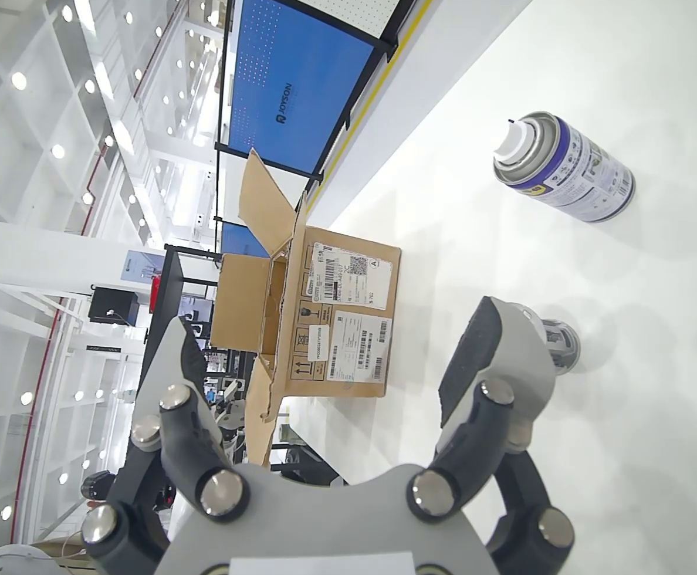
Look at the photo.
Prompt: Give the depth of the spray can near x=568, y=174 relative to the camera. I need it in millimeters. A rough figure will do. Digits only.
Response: 171

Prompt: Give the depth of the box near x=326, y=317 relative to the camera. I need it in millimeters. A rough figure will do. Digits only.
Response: 399

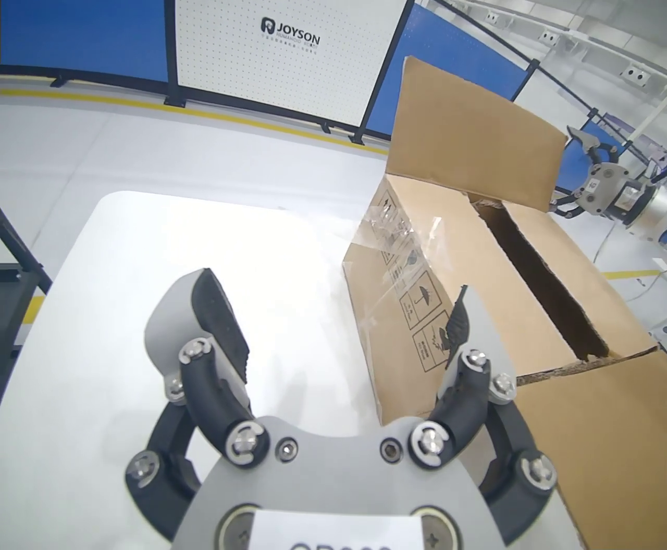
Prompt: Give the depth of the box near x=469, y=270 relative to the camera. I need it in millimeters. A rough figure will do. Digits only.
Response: 221

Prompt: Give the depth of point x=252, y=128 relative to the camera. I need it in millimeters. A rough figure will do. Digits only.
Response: 1832

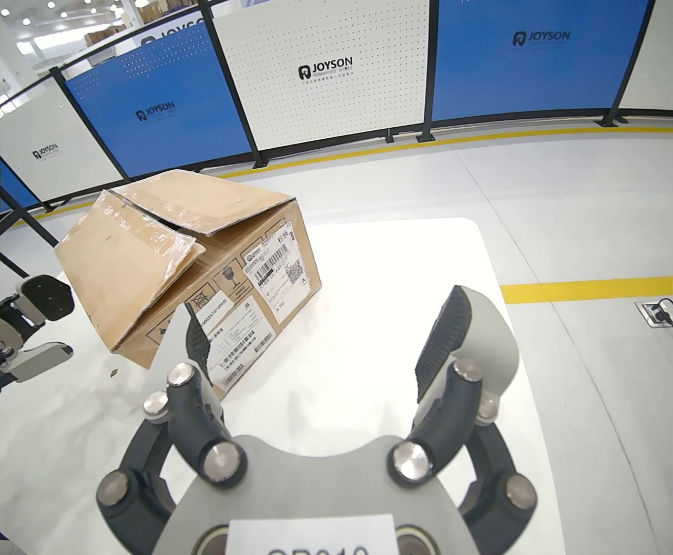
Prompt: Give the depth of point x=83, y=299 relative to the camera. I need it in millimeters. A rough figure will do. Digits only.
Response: 265

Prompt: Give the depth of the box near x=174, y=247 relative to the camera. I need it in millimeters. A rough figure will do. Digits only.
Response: 246

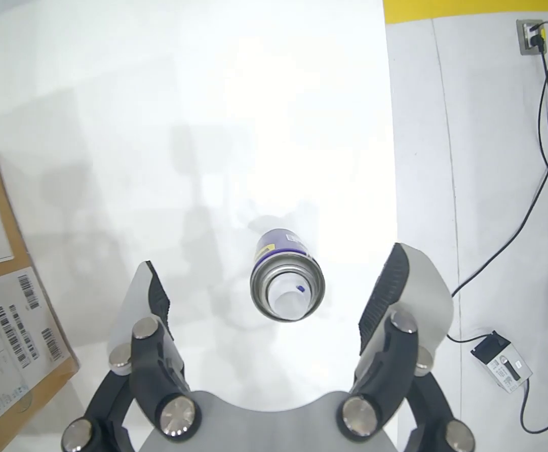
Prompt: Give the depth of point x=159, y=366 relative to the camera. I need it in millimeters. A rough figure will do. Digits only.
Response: 70

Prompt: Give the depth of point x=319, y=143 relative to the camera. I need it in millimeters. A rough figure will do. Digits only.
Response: 216

